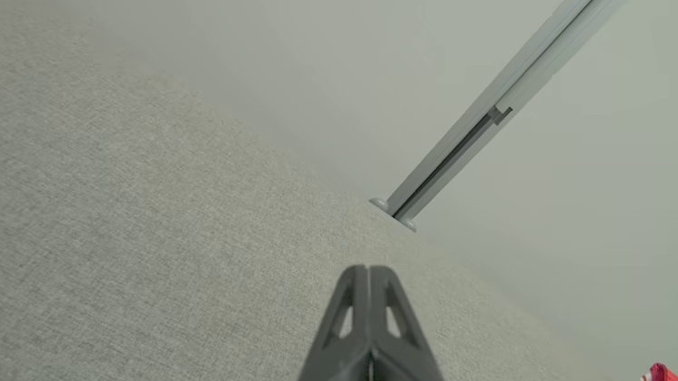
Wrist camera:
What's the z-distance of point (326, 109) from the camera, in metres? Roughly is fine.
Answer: Maybe 0.76 metres.
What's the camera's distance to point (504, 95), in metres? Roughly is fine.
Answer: Its depth is about 0.73 metres.
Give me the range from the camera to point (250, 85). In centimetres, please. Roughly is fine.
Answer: Close to 75 centimetres.
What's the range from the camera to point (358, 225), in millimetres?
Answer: Its depth is about 397 millimetres.
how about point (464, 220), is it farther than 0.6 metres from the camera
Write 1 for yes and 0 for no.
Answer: 1
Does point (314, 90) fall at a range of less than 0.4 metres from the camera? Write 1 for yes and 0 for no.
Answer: 0
